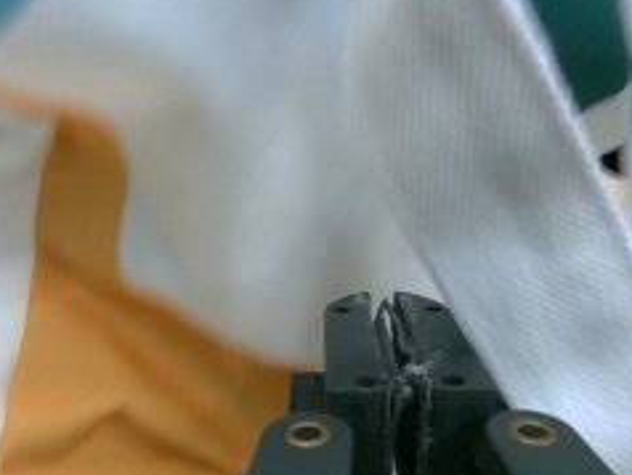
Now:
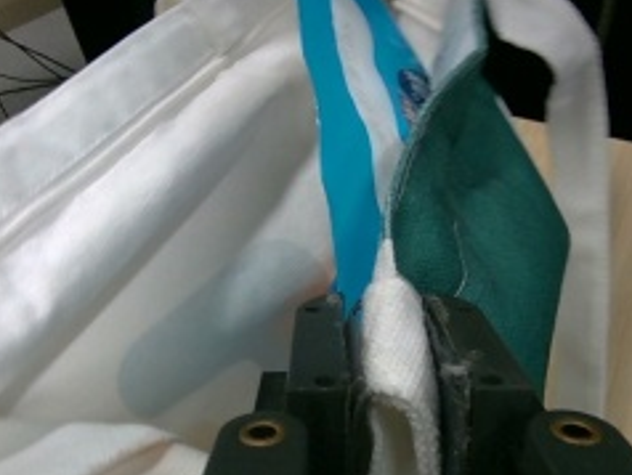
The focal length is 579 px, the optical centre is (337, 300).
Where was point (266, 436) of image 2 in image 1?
on the gripper
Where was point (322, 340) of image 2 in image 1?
on the gripper
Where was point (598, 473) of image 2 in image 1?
on the gripper
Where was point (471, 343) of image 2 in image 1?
on the gripper
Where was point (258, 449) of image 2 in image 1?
on the gripper
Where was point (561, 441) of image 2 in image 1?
on the gripper
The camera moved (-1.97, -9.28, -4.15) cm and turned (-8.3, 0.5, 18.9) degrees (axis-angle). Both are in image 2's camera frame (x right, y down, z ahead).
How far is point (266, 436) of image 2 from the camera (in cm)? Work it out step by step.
Match in image 1: it moves with the camera, so can't triangulate
Depth by eye ≈ 7.0 cm
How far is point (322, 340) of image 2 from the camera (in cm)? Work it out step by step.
Match in image 1: it moves with the camera, so can't triangulate
Depth by eye ≈ 8.7 cm
